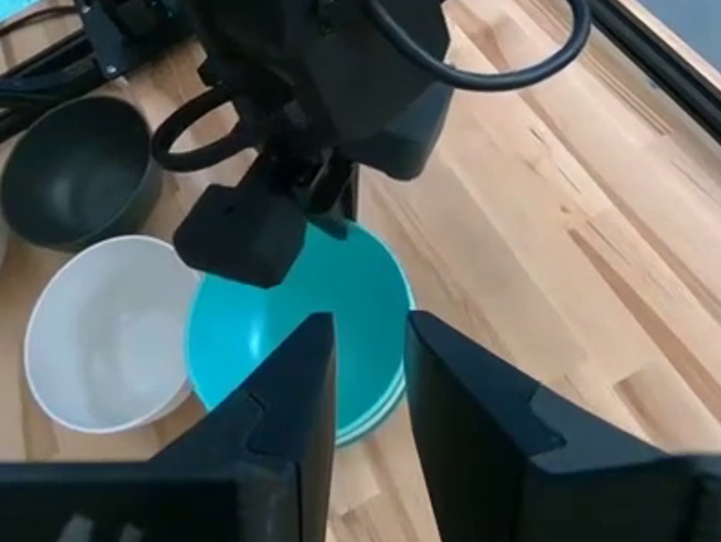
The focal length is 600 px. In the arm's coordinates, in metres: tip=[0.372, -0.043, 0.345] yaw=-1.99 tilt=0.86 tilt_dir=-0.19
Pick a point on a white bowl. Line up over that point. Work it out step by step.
White bowl: pixel (107, 327)
Spot straight below the gripper: (466, 487)
Offset right in the picture ≈ -0.283 m
Offset up in the picture ≈ 0.127 m
Picture right, in the arm's axes = (cos(yaw), sin(yaw)) = (cos(-1.99), sin(-1.99)) = (-0.407, -0.913)
Picture up, in the arm's axes = (-sin(yaw), cos(yaw)) = (0.913, -0.407)
Move = offset right × picture right + offset up × picture up = -0.283 × (-0.407, -0.913) + 0.127 × (0.913, -0.407) = (0.231, 0.207) m
Goal = tip + move = (0.372, -0.043) + (0.231, 0.207) = (0.603, 0.164) m
Distance to move = √(0.231² + 0.207²) = 0.310 m
Lined up before moving (within 0.02 m)? 0.310 ≥ 0.02, so no
